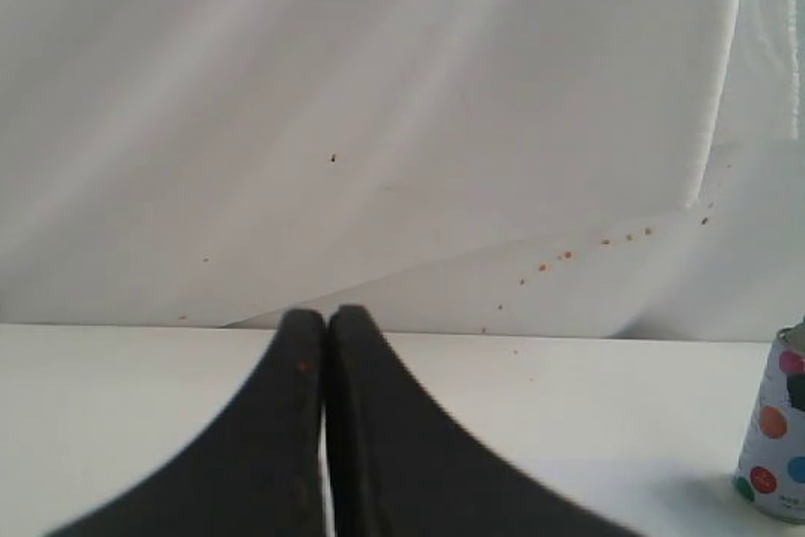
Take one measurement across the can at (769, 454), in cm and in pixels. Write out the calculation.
Actual size ≈ 12.6 cm
Opposite edges: (769, 352), (769, 515)
Size in pixels = 515 − 352 = 163 px
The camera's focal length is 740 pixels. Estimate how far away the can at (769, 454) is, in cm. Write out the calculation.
Depth = focal length × actual size ÷ size in pixels = 740 × 12.6 ÷ 163 = 57.2 cm
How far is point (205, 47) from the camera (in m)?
0.664
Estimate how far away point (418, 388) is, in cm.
8.9
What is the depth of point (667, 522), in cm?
55.3
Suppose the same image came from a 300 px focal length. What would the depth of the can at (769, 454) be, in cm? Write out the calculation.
Depth = focal length × actual size ÷ size in pixels = 300 × 12.6 ÷ 163 = 23.2 cm
